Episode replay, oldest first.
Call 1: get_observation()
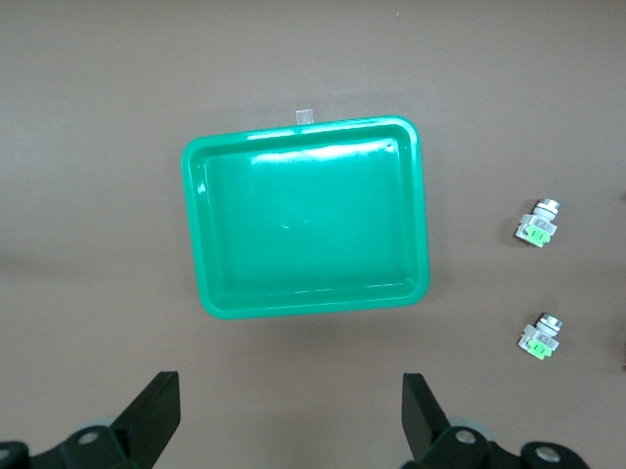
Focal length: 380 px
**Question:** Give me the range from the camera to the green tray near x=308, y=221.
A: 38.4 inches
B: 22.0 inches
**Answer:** B

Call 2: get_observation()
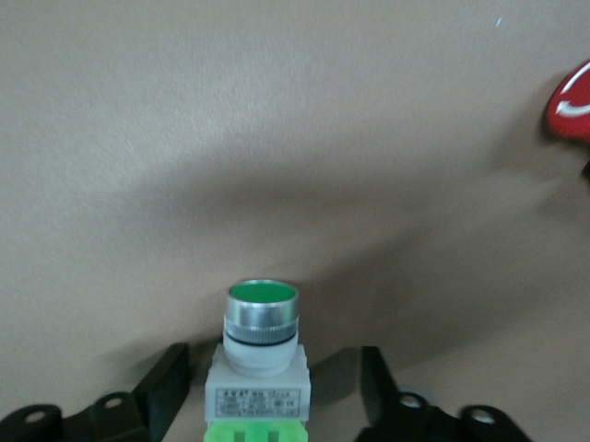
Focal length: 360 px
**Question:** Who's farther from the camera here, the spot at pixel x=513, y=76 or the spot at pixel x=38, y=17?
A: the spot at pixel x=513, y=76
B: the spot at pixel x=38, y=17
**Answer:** A

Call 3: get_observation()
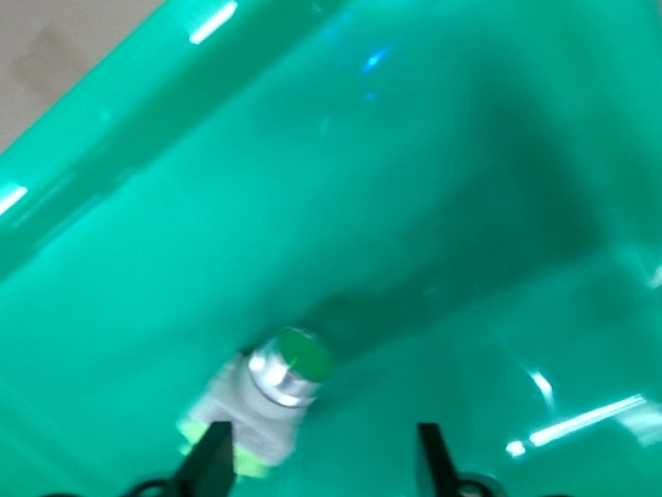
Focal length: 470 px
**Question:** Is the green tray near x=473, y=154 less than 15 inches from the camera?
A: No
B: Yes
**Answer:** B

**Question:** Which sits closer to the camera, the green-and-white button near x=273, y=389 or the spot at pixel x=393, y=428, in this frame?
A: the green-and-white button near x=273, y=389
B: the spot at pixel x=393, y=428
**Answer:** A

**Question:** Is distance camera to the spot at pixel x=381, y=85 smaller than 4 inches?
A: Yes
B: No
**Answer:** B

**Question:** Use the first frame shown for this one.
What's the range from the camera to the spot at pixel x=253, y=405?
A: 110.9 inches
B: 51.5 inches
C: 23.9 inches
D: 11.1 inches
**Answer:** C

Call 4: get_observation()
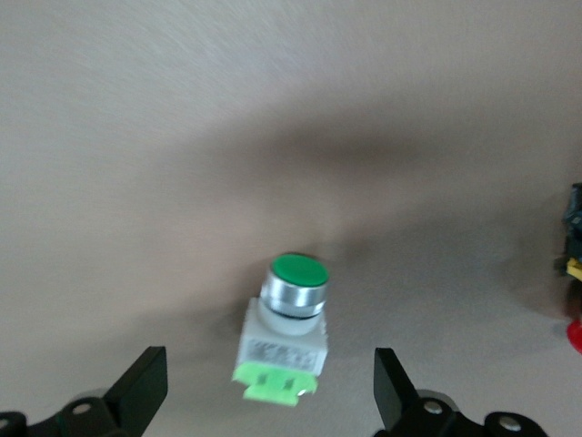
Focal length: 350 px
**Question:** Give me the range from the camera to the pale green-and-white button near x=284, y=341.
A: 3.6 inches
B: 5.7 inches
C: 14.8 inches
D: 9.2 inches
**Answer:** B

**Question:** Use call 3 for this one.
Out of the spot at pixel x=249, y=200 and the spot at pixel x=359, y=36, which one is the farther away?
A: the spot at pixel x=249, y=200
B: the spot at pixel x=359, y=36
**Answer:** A

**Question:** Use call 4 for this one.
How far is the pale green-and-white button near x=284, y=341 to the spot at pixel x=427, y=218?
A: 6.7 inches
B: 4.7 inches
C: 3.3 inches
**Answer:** C

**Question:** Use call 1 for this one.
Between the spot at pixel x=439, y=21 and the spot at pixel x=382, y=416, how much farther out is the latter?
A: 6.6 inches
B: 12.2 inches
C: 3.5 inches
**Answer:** C

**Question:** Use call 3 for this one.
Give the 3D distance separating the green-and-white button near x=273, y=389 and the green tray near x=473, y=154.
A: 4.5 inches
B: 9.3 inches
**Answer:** A

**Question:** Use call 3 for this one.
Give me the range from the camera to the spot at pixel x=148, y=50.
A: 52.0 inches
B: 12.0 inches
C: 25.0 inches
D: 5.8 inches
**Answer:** D

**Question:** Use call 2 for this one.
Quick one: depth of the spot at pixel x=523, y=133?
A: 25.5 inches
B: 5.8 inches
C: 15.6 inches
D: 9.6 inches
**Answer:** B

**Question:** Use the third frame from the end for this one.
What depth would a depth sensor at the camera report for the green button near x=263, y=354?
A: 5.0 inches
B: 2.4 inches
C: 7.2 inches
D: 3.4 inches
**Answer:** A

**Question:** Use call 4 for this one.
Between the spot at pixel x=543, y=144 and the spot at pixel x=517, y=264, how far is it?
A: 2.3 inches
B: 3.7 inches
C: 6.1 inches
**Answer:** A

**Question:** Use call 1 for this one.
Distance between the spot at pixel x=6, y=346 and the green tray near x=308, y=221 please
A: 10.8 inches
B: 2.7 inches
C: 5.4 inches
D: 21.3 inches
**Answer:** D

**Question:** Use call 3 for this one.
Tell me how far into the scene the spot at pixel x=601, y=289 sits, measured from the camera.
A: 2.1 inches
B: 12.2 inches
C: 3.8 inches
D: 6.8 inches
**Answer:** D

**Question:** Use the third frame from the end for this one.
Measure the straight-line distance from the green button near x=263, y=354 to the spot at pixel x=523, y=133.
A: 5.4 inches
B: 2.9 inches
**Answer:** A

